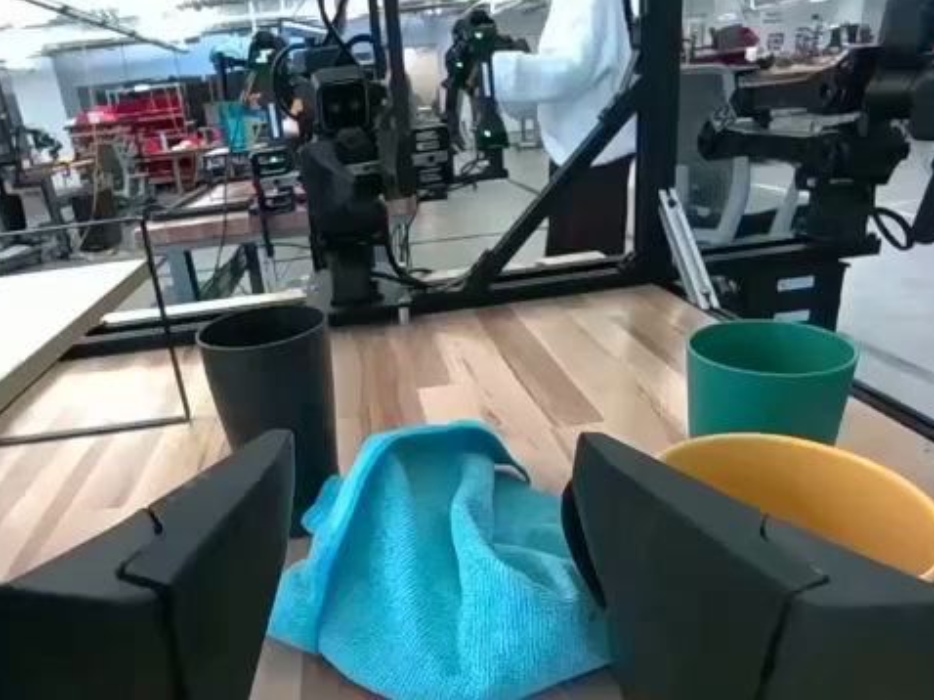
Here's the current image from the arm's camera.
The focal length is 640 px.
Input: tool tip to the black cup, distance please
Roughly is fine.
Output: About 10 inches.
